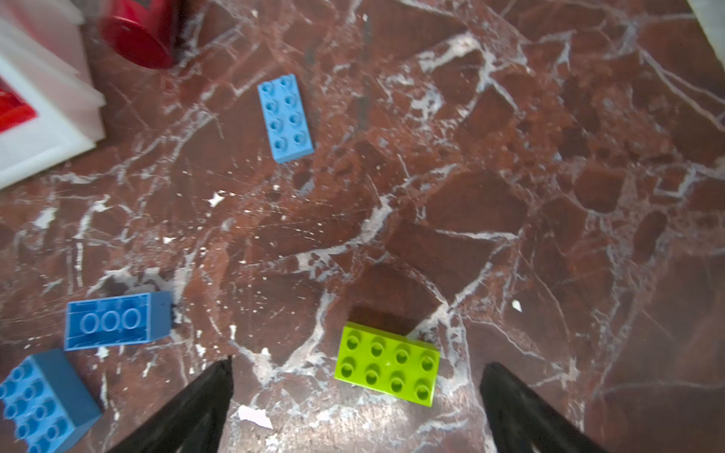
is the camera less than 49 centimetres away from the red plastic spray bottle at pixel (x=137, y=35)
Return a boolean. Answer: True
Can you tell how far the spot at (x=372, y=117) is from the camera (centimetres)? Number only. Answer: 21.0
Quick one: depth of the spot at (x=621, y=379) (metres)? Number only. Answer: 0.168
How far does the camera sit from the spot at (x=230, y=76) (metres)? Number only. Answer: 0.227
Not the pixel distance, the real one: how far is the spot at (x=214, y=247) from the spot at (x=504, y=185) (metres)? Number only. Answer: 0.231
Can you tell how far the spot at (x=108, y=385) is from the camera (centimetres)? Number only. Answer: 19.6
